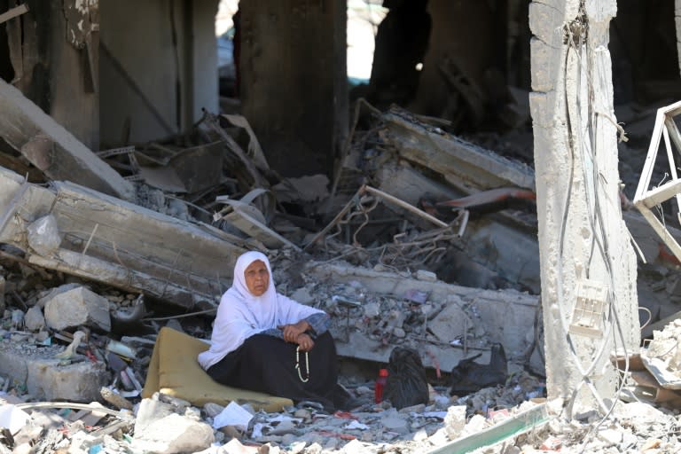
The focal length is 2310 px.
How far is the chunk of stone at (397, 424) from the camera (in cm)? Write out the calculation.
Edges: (381, 422), (409, 427)
Real size ≈ 16.2 cm
Size in the image = √((409 − 381)² + (427 − 422)²) = 28 px
Depth = focal length × real size ÷ size in the image = 2310 × 16.2 ÷ 28 = 1336.5 cm
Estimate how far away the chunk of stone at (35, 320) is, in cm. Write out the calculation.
Edges: (36, 305), (35, 331)
Real size ≈ 17.2 cm
Size in the image = √((36 − 35)² + (331 − 305)²) = 26 px
Depth = focal length × real size ÷ size in the image = 2310 × 17.2 ÷ 26 = 1528.2 cm
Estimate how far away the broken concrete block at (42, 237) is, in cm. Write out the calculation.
Edges: (46, 215), (46, 256)
Real size ≈ 27.0 cm
Size in the image = 256 − 215 = 41 px
Depth = focal length × real size ÷ size in the image = 2310 × 27.0 ÷ 41 = 1521.2 cm
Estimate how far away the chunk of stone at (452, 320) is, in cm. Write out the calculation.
Edges: (437, 338), (465, 312)
Real size ≈ 26.4 cm
Size in the image = √((465 − 437)² + (338 − 312)²) = 38 px
Depth = focal length × real size ÷ size in the image = 2310 × 26.4 ÷ 38 = 1604.8 cm
